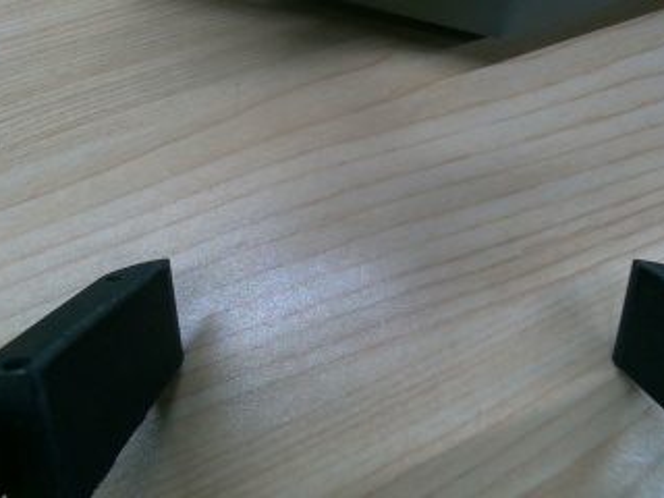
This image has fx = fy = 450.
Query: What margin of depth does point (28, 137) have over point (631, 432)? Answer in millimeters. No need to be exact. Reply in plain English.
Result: The range offset of point (28, 137) beyond point (631, 432) is 44 millimeters.
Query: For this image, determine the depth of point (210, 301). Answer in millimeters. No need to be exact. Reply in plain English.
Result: The depth of point (210, 301) is 108 millimeters.
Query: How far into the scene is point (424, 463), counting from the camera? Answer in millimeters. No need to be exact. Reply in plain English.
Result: From the look of it, point (424, 463) is 90 millimeters from the camera.
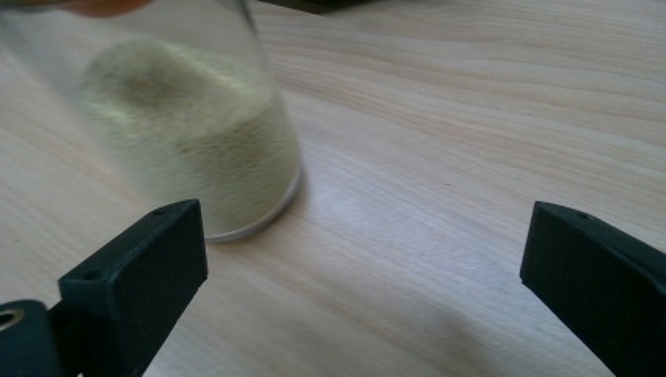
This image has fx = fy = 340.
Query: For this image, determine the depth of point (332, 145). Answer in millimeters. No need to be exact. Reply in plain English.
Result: The depth of point (332, 145) is 174 millimeters.
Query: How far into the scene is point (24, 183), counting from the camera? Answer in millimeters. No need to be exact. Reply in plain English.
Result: From the look of it, point (24, 183) is 190 millimeters from the camera.
